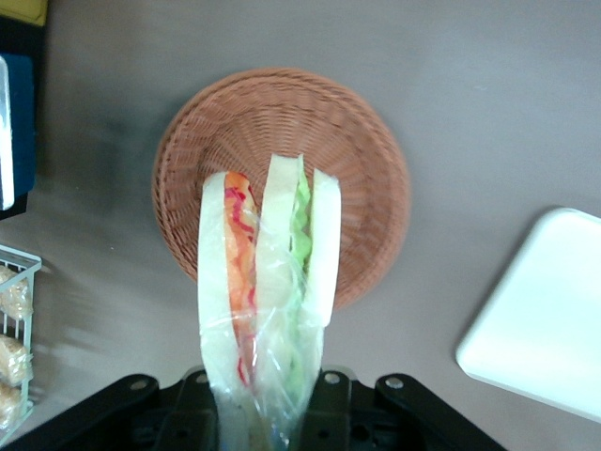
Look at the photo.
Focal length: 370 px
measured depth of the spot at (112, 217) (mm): 498
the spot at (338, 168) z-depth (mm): 434
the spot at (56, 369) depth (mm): 602
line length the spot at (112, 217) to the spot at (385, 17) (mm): 423
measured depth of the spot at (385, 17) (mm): 387
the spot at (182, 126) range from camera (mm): 396
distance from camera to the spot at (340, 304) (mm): 450
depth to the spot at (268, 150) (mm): 436
